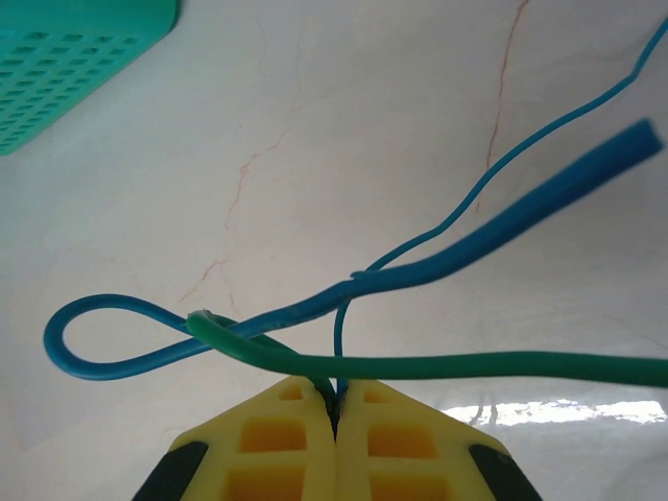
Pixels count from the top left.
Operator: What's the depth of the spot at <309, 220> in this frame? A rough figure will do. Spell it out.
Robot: one hundred seventy-one millimetres
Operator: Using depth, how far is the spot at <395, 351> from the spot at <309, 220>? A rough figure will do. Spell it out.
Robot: sixty-three millimetres
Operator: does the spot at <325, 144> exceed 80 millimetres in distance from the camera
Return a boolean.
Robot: true
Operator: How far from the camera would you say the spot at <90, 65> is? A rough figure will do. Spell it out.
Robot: one hundred eighty-three millimetres
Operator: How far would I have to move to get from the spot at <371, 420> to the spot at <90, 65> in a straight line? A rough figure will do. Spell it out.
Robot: one hundred ninety-seven millimetres
